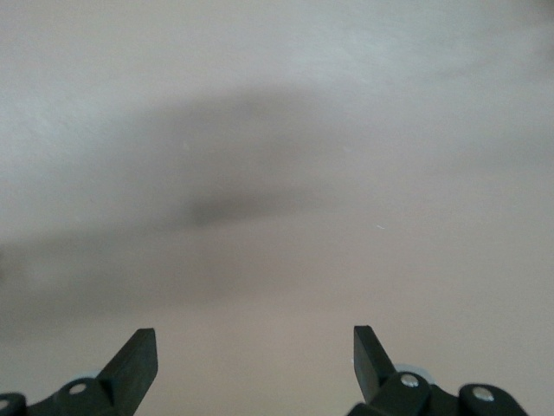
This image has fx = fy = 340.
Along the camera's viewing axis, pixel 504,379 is 50.4 centimetres out.
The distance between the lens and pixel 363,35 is 35.2 centimetres.
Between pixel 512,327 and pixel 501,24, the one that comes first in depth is pixel 501,24.
